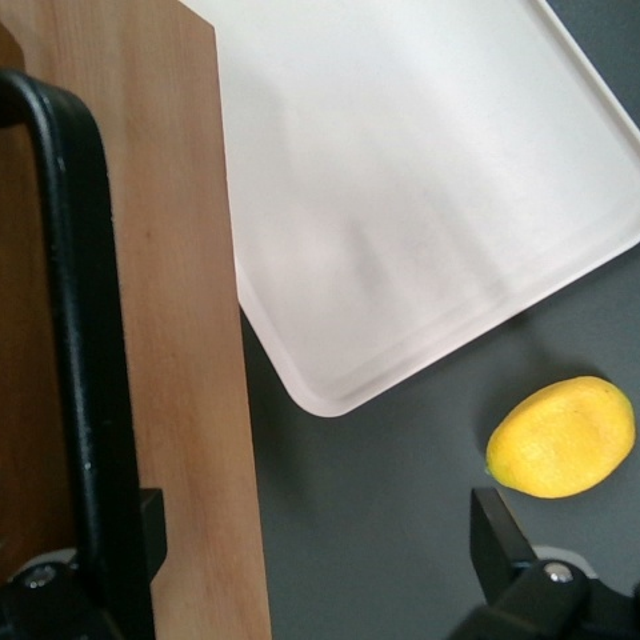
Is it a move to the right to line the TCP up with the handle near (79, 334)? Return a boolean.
false
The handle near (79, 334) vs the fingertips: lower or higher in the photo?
higher
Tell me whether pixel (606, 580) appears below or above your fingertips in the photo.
below
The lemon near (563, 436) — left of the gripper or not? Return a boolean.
false
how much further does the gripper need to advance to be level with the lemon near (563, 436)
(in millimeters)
117 mm
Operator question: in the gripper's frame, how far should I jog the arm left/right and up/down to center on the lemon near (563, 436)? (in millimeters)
right 125 mm, down 24 mm
